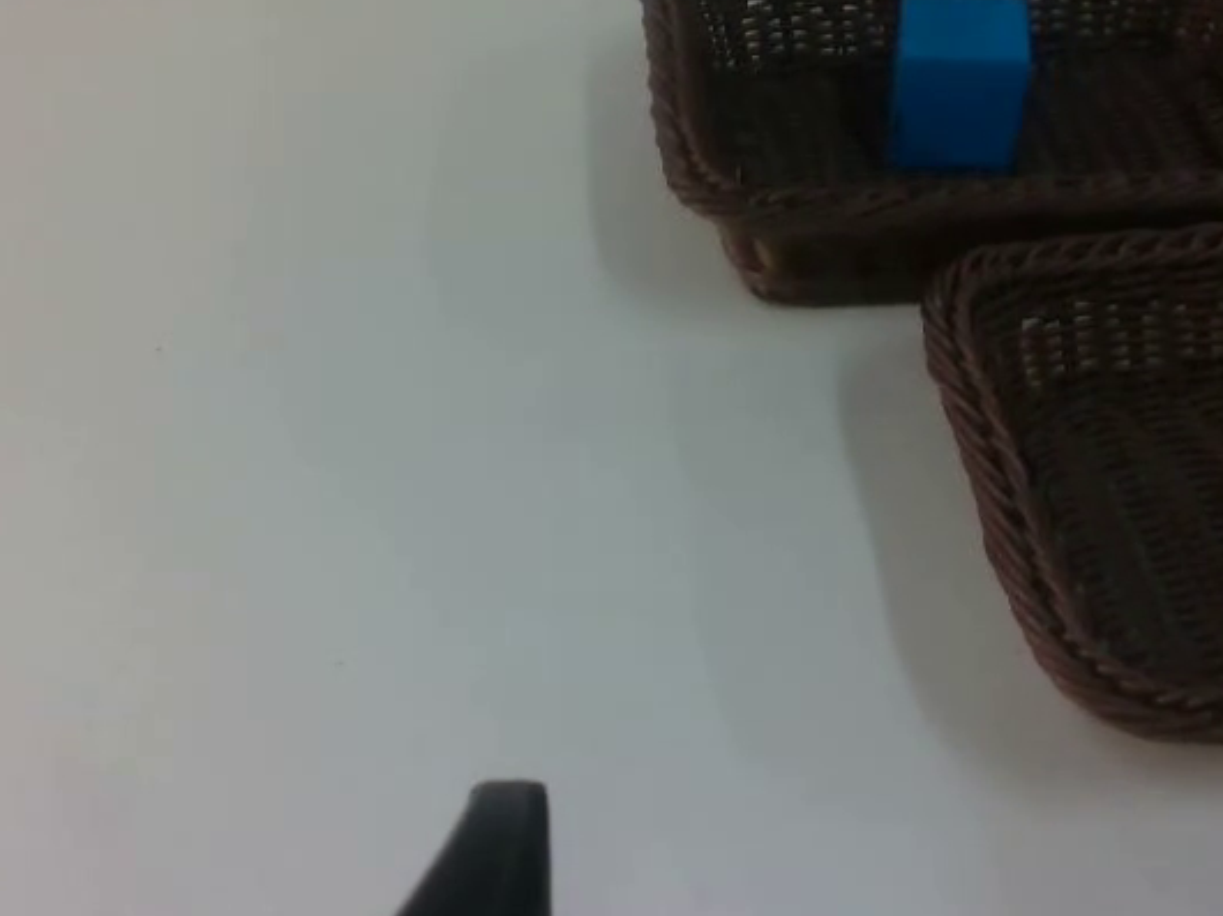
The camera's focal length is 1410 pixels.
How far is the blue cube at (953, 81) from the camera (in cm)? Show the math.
True span ≈ 5.1 cm
Edges: (893, 77), (1027, 86)
Span in the image = √((1027 - 893)² + (86 - 77)²) = 134 px
Distance = focal length · true span / span in the image = 1410 · 5.1 / 134 = 53.7 cm
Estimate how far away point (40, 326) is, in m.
0.57
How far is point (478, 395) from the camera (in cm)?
54.0
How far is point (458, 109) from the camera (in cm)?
65.8
